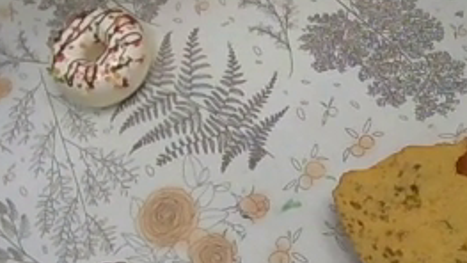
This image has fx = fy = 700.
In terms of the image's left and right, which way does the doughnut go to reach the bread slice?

right

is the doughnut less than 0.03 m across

no

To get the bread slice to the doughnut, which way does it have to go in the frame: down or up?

up

